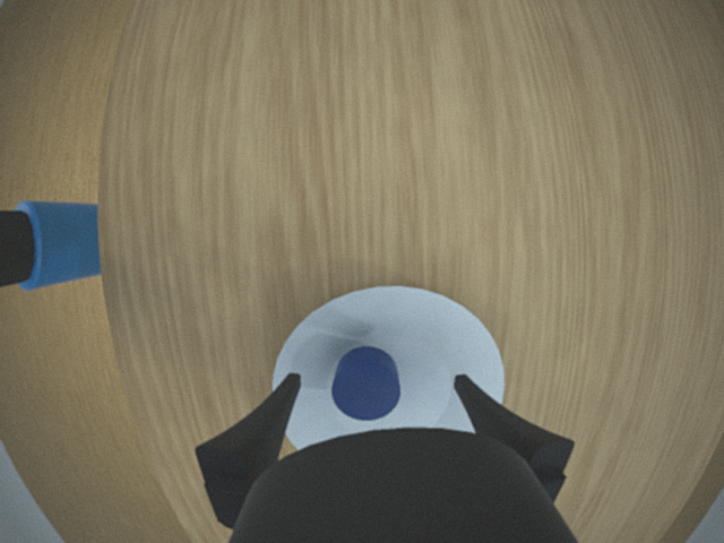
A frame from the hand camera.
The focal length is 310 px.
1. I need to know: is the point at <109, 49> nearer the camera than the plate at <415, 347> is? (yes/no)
No.
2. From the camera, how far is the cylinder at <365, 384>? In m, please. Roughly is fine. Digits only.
0.17
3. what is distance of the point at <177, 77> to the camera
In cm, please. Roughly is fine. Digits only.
17
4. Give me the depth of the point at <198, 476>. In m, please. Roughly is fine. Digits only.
0.22
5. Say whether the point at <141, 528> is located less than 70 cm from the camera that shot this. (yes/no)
No.
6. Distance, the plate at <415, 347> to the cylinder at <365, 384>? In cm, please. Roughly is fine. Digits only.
4
